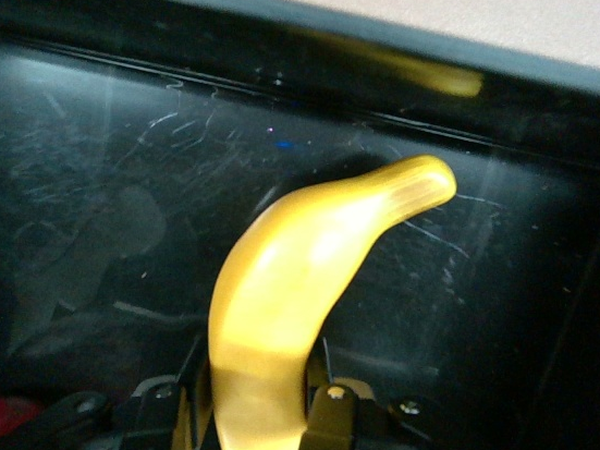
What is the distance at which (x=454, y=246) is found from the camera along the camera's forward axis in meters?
0.17

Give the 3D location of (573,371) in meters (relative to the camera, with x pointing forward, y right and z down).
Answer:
(0.176, 0.112, 0.060)

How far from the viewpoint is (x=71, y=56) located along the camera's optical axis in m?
0.15

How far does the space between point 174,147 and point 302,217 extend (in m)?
0.07

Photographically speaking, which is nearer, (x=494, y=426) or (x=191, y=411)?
(x=191, y=411)

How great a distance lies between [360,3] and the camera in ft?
0.50

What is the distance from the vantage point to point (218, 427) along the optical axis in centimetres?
14.0

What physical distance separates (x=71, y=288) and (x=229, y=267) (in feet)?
0.29

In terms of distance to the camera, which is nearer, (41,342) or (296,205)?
(296,205)

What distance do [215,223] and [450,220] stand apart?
0.311ft

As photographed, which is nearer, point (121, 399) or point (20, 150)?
point (20, 150)

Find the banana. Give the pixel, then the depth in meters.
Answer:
[289, 301], 0.130 meters

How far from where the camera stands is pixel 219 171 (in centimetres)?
16.6

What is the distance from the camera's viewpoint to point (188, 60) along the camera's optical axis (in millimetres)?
152

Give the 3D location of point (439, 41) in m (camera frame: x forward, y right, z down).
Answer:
(0.156, 0.052, -0.068)

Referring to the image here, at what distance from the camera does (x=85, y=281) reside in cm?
17.8

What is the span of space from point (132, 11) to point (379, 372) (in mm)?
169

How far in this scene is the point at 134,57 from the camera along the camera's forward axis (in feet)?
0.51
